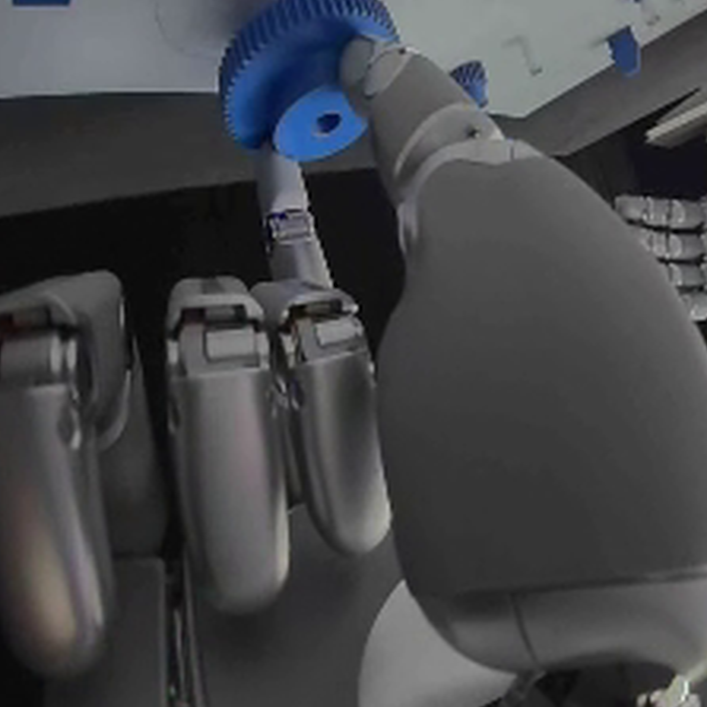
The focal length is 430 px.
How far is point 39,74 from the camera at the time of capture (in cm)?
10.5

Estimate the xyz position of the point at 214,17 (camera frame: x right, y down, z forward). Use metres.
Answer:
(-0.047, -0.083, 0.114)

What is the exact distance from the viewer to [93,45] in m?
0.105

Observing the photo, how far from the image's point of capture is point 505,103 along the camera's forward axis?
28.7 centimetres

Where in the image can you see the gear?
(305, 71)

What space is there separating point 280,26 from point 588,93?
0.370 metres

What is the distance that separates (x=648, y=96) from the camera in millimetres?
415

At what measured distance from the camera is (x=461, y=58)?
197mm

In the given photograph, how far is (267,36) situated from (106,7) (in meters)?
0.049

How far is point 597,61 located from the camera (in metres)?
0.253

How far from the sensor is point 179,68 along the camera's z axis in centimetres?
13.2

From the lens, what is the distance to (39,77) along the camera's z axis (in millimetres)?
106

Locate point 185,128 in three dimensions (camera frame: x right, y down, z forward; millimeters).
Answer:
(-83, -82, 184)
